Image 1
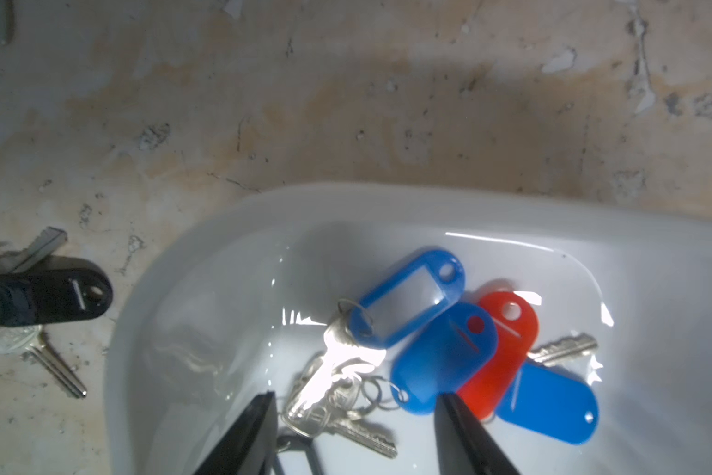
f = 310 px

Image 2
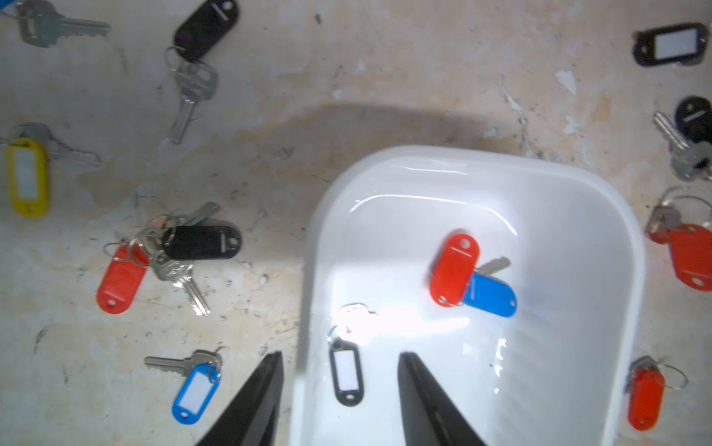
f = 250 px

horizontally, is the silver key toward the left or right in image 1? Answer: right
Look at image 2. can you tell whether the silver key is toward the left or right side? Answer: left
